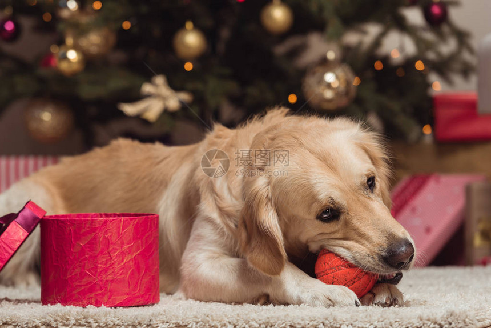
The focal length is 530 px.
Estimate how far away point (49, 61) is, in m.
3.180
